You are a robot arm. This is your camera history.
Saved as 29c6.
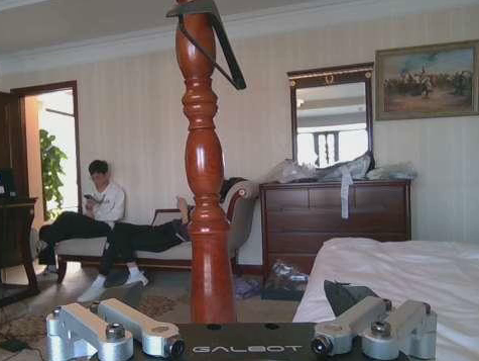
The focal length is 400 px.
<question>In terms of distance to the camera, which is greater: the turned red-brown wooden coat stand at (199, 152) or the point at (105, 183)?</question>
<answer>the point at (105, 183)</answer>
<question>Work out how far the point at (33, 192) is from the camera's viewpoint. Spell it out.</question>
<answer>four hundred eighty-four centimetres</answer>
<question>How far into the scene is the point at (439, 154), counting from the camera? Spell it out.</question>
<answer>three hundred forty-five centimetres</answer>
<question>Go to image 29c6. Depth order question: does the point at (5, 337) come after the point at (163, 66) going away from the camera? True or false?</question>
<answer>false</answer>
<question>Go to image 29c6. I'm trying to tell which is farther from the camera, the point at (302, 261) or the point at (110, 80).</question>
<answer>the point at (110, 80)</answer>
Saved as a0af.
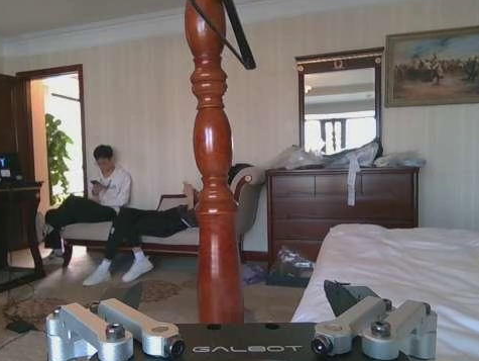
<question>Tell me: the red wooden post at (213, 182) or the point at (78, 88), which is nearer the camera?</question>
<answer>the red wooden post at (213, 182)</answer>
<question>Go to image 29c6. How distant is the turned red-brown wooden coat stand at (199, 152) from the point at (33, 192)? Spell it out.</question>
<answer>four hundred seventy-seven centimetres</answer>
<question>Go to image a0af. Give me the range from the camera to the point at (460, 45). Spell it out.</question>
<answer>three hundred thirty-six centimetres</answer>
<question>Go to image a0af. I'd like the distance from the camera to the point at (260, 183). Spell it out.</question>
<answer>three hundred twenty-eight centimetres</answer>
